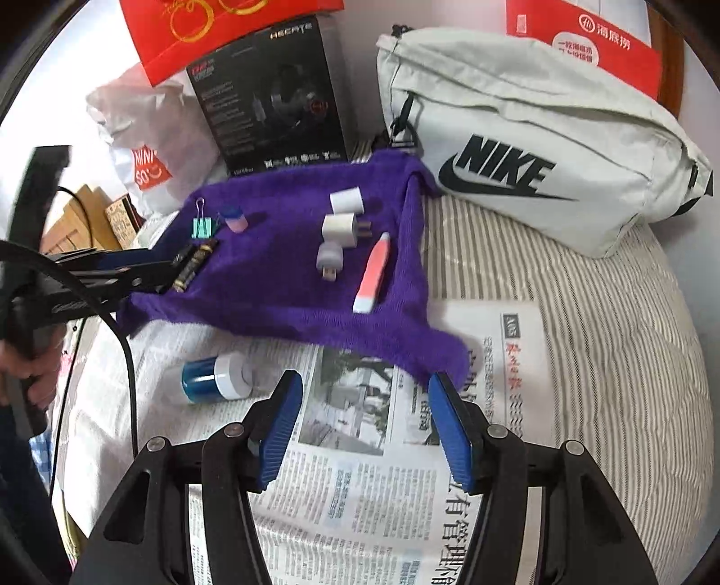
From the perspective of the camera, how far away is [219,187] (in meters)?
0.34

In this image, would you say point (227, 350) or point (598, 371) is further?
point (227, 350)

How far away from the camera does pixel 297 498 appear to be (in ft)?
0.49

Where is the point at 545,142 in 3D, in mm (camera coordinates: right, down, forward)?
(155, -141, 170)

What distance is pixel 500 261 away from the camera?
23.5 cm

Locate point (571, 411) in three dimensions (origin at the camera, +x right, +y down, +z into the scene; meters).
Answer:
(0.151, 0.078, 0.151)

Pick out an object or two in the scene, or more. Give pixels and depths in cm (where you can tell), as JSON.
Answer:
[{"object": "white Nike bag", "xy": [532, 135], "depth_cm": 17.5}, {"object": "blue-pink round eraser", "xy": [234, 218], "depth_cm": 28.9}, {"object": "black headset box", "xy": [274, 94], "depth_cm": 27.8}, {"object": "white Miniso bag", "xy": [144, 148]}, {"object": "teal binder clip", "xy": [201, 226], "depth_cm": 31.5}, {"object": "pink-white tube", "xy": [372, 274], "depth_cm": 22.6}]

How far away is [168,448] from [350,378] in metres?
0.14

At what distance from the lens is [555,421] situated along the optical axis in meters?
0.15

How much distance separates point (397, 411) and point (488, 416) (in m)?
0.06

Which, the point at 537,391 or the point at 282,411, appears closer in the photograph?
the point at 282,411

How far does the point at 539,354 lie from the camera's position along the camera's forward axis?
17.2 cm

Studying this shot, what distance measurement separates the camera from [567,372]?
16.7 cm

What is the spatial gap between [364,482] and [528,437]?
0.11 m

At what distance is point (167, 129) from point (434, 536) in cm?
54.1

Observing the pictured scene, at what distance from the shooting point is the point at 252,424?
79 mm

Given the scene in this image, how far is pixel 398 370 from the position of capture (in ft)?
0.64

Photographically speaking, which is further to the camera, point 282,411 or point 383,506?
point 383,506
